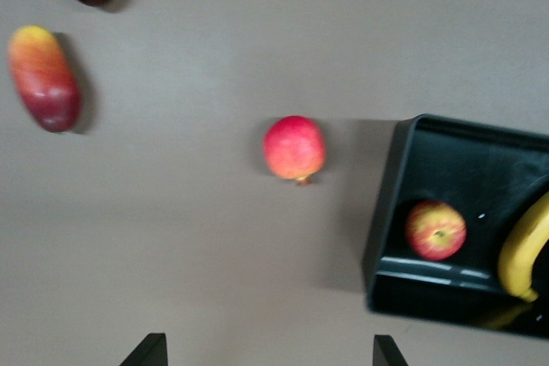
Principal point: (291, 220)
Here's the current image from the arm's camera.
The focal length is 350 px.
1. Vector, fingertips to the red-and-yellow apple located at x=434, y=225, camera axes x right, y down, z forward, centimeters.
[18.7, -5.6, 26.7]
